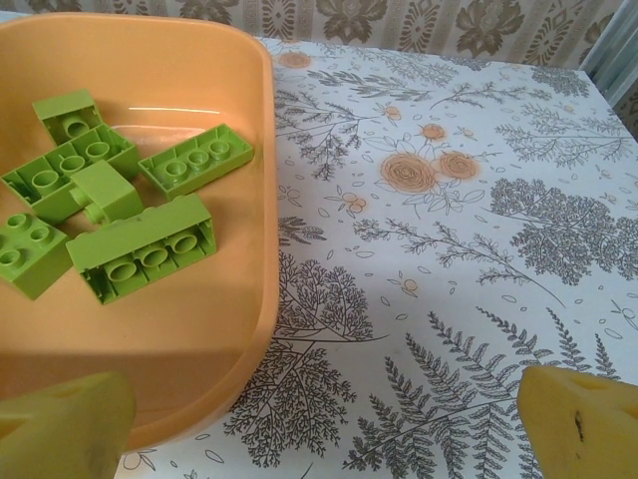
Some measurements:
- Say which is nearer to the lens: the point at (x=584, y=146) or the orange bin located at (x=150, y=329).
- the orange bin located at (x=150, y=329)
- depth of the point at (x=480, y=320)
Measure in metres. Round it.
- about 0.22 m
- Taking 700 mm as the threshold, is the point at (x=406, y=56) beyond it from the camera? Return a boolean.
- false
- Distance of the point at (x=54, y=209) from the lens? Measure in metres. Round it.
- about 0.21 m
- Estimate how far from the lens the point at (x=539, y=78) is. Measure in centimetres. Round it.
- about 38 cm
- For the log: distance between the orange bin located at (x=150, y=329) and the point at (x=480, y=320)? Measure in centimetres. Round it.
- about 17 cm
